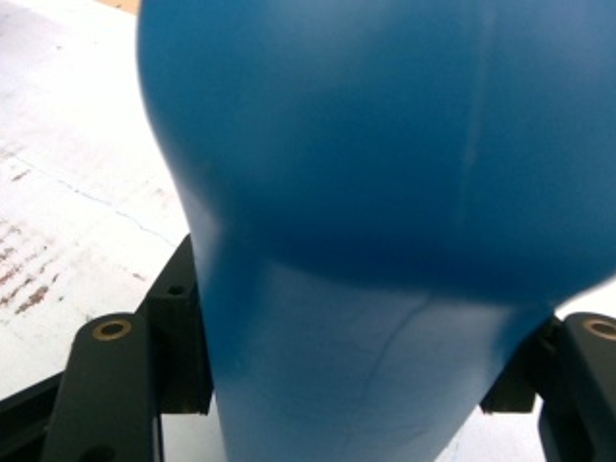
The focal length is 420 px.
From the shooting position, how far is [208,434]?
0.160 meters

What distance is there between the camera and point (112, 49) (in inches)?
14.22

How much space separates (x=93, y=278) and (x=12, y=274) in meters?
0.039

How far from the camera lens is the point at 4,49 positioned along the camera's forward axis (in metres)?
0.346

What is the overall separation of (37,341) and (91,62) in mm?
261

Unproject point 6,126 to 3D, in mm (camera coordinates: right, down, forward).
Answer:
(-206, -72, 275)

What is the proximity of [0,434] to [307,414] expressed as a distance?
46 mm

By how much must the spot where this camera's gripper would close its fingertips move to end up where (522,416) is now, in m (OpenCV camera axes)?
(0.084, 0.070, 0.063)

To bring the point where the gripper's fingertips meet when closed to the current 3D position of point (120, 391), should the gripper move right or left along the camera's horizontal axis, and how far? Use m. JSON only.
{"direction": "left", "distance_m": 0.029}

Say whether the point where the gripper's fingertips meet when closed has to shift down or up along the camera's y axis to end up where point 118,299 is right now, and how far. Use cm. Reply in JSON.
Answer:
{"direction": "down", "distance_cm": 2.6}

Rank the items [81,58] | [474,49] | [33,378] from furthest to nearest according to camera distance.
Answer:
[81,58] → [33,378] → [474,49]

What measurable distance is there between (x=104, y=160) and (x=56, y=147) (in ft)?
0.121

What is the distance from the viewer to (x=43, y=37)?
366 mm

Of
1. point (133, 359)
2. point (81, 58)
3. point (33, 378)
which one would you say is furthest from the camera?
point (81, 58)

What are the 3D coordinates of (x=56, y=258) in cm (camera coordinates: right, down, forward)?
(-12.8, 1.4, 20.7)

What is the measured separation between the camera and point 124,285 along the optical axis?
0.200 meters

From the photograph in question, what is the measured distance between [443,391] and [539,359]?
0.97 inches

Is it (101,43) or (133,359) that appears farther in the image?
(101,43)

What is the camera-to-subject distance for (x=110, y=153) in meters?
0.266

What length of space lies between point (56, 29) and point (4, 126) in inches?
6.29

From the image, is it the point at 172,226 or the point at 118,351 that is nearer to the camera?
the point at 118,351

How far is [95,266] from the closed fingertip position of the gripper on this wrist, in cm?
14.6

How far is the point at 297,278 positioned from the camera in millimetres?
45

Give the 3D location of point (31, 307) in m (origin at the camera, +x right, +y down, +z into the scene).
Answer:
(-0.128, 0.035, 0.187)

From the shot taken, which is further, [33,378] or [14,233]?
[14,233]

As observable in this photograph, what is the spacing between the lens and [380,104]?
0.038 m

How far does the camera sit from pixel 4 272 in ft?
0.649
